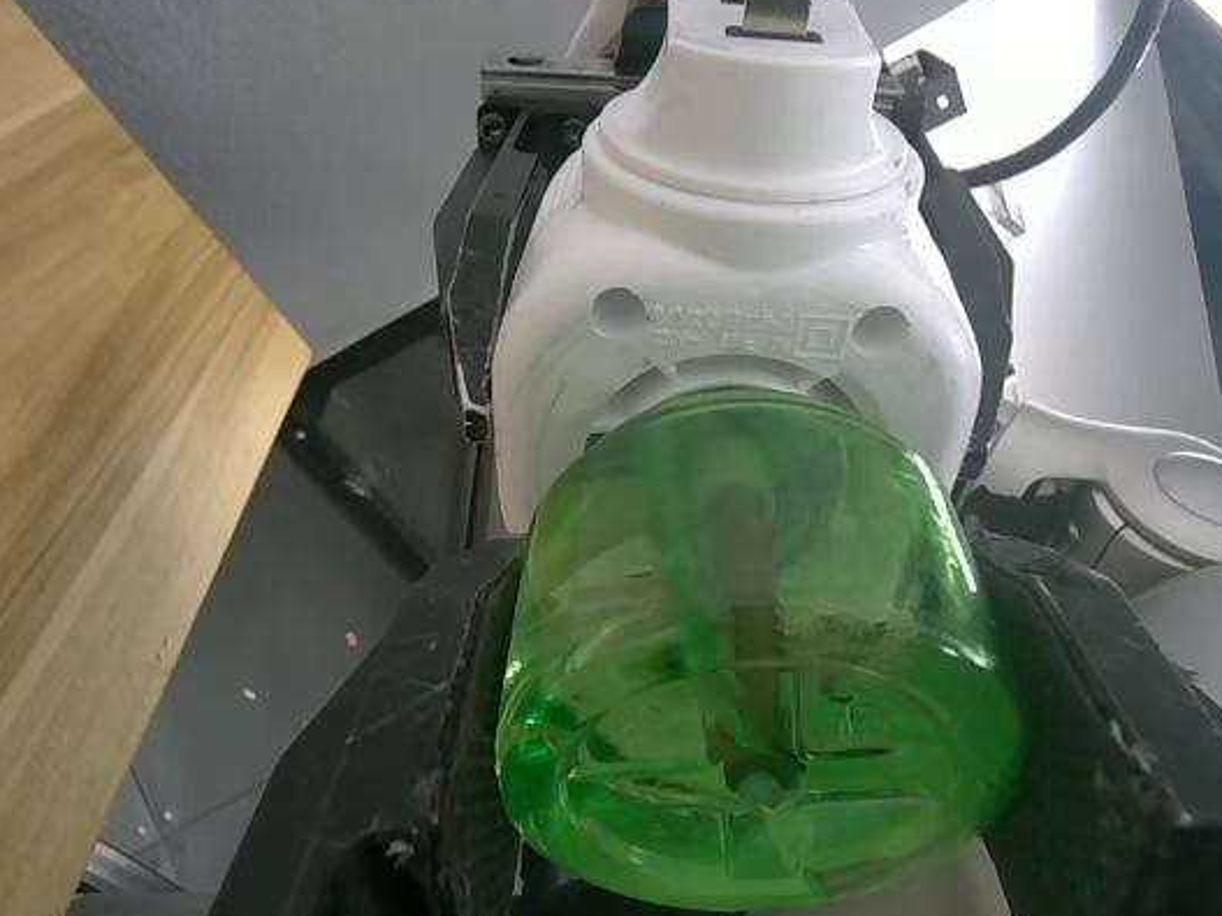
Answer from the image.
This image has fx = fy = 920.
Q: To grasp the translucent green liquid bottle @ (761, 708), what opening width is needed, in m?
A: 0.039 metres
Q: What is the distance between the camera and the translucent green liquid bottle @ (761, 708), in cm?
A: 6.8 centimetres
